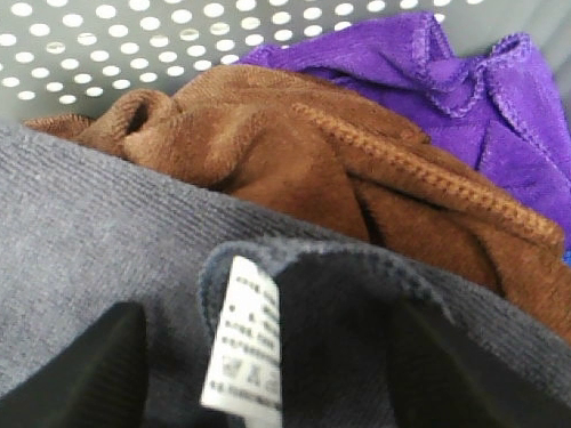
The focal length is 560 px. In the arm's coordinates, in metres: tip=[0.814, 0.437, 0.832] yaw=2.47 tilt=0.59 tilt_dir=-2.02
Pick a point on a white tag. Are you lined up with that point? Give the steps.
White tag: pixel (242, 374)
Where the gripper would land: (264, 341)
Gap right in the picture ≈ -0.001 m
Gap up in the picture ≈ -0.005 m
Picture right, in the arm's axes = (cos(yaw), sin(yaw)) = (cos(2.47), sin(2.47)) = (-0.783, 0.622)
Picture up, in the arm's axes = (-sin(yaw), cos(yaw)) = (-0.622, -0.783)
Move = gap right · picture right + gap up · picture up = -0.001 · (-0.783, 0.622) + (-0.005) · (-0.622, -0.783) = (0.004, 0.003) m
Target = tip + move = (0.814, 0.437) + (0.004, 0.003) = (0.818, 0.440) m
Distance to move = √(0.004² + 0.003²) = 0.005 m
Lined up (within 0.02 m)? 0.005 < 0.02, so yes
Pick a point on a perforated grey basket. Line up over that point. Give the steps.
Perforated grey basket: pixel (19, 30)
Where the gripper would land: (264, 341)
Gap right in the picture ≈ -0.072 m
Gap up in the picture ≈ 0.082 m
Picture right, in the arm's axes = (cos(yaw), sin(yaw)) = (cos(2.47), sin(2.47)) = (-0.783, 0.622)
Picture up, in the arm's axes = (-sin(yaw), cos(yaw)) = (-0.622, -0.783)
Move = gap right · picture right + gap up · picture up = -0.072 · (-0.783, 0.622) + 0.082 · (-0.622, -0.783) = (0.005, -0.109) m
Target = tip + move = (0.814, 0.437) + (0.005, -0.109) = (0.819, 0.328) m
Distance to move = √(0.005² + (-0.109)²) = 0.109 m
Lined up before the move (within 0.02 m)? 0.109 ≥ 0.02, so no
